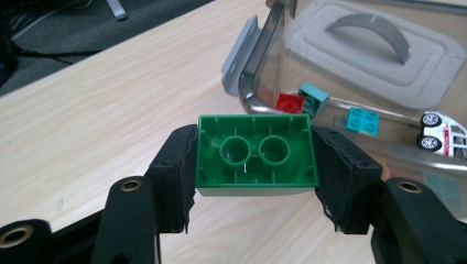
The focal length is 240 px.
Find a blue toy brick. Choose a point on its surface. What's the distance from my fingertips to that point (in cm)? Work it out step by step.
Where the fingertips would meet: pixel (253, 147), depth: about 11.4 cm
Blue toy brick: pixel (362, 118), depth: about 27.4 cm
Forward = object depth - fingertip depth = 27.4 - 11.4 = 16.0 cm
Right of the fingertips: about 14.0 cm
Down from the fingertips: about -2.3 cm
Total distance = sqrt(forward^2 + right^2 + down^2) = sqrt(16.0^2 + 14.0^2 + (-2.3)^2) = 21.4 cm
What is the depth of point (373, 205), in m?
0.069
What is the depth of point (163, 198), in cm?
7.2
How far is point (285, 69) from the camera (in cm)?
35.3
